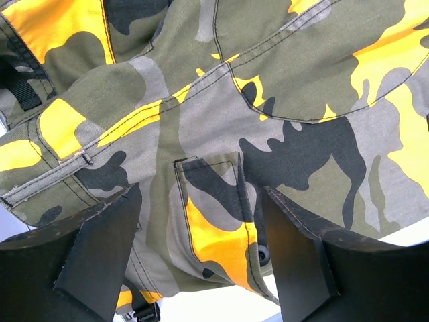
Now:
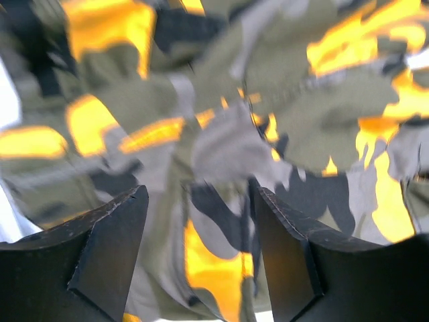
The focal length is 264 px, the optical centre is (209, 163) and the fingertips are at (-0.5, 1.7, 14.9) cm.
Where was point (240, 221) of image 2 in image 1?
[237, 191]
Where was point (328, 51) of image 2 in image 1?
out of view
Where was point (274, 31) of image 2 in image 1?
out of view
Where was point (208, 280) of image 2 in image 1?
[215, 253]
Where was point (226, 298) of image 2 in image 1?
[234, 267]
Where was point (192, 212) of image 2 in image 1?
[189, 190]
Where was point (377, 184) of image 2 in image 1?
[400, 122]
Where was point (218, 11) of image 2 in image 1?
out of view
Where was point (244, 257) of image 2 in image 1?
[247, 227]
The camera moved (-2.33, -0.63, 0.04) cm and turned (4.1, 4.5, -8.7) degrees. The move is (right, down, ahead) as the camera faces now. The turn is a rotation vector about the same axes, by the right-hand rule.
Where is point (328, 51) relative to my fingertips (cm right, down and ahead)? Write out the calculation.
Same point in image 1: out of view, so can't triangulate
Depth ≈ 22.6 cm
Right of the camera ≈ 10.3 cm
Down from the camera ≈ -9.7 cm
From the fingertips = (right, down, depth) − fingertips = (10.3, -9.7, 22.6) − (-0.5, 1.7, 14.9) = (10.8, -11.4, 7.7) cm
Would the fingertips close on that exact spot? no
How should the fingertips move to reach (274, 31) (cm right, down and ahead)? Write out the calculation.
Same point in image 1: out of view, so can't triangulate
Depth ≈ 20.0 cm
Right of the camera = (x − centre x) × depth / focal length = (274 − 209) × 20.0 / 264 = 4.9 cm
Down from the camera = (y − centre y) × depth / focal length = (31 − 163) × 20.0 / 264 = -10.0 cm
From the fingertips = (right, down, depth) − fingertips = (4.9, -10.0, 20.0) − (-0.5, 1.7, 14.9) = (5.4, -11.7, 5.1) cm
Would the fingertips close on that exact spot? no
